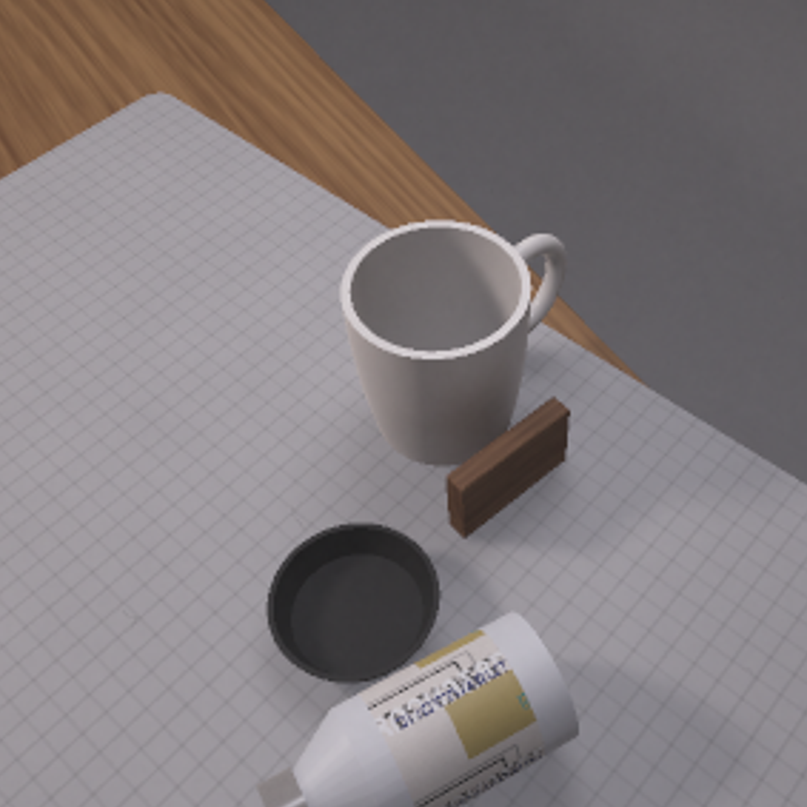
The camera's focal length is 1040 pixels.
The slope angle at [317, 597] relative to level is 1 deg.
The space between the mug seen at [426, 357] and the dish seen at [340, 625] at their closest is 1.7 in.
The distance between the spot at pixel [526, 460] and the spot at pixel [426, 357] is 3.0 in.
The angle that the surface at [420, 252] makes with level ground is 89 deg.
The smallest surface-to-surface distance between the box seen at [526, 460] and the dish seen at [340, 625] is 0.9 in.
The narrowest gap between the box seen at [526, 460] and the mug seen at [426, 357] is 0.5 in.
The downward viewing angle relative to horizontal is 53 deg.
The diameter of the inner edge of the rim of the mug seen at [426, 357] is 2.9 in.
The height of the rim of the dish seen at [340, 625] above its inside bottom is 0.5 in.
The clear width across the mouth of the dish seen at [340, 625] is 2.6 in.
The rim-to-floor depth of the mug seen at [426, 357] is 3.4 in.
